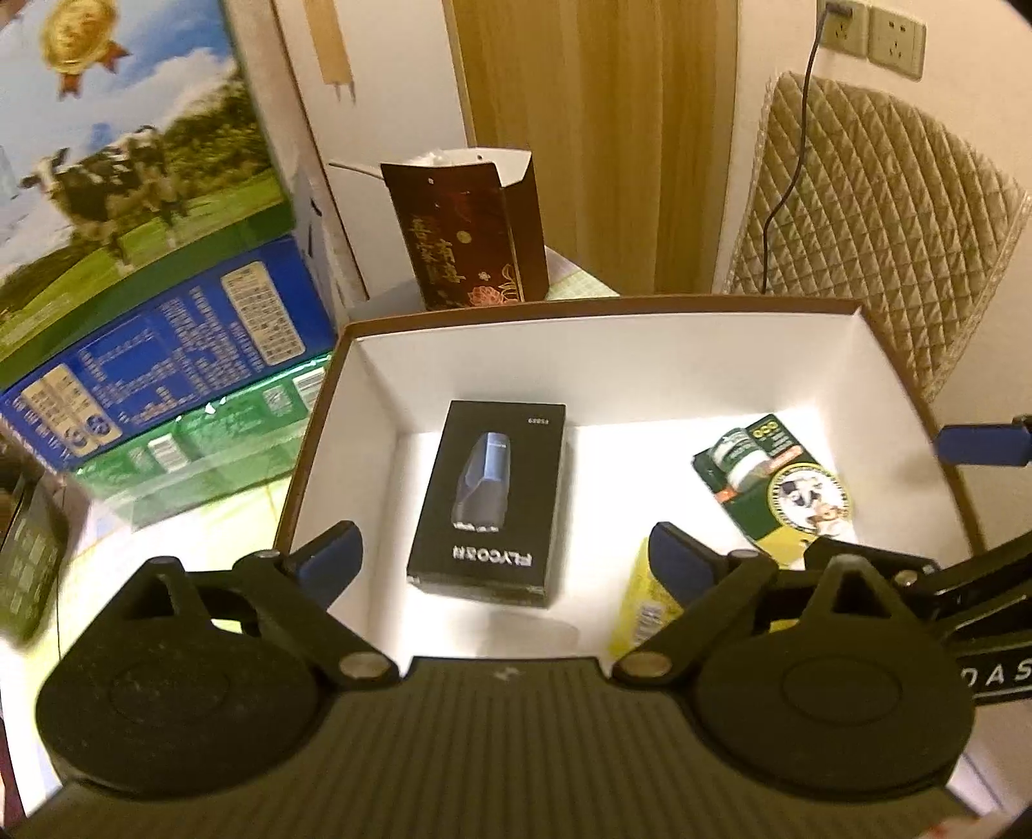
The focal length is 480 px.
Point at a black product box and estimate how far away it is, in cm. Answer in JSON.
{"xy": [485, 531], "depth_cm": 26.1}
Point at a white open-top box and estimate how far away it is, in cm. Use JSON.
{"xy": [650, 377], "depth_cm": 30.9}
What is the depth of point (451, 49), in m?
0.369
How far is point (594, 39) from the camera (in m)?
0.421
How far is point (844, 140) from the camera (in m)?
0.454
